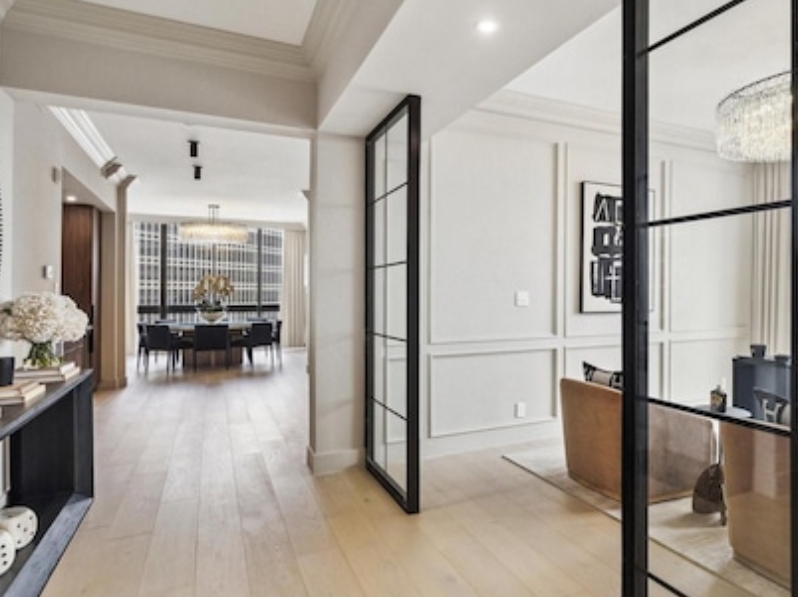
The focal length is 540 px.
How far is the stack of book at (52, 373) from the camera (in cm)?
285.5
